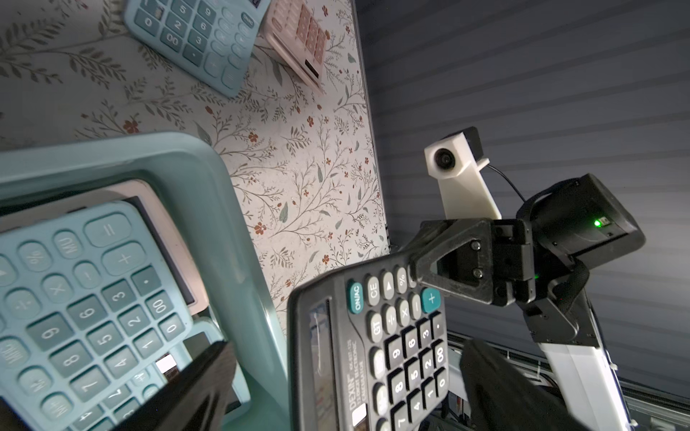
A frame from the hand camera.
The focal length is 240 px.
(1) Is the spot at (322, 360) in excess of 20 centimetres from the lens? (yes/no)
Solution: No.
